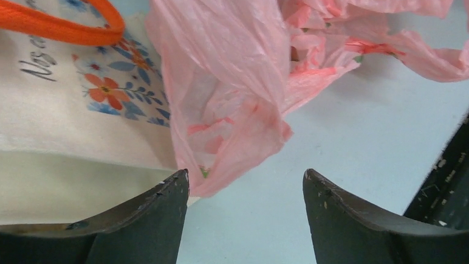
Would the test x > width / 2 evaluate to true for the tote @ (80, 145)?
No
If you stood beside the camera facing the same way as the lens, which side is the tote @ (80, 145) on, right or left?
Left
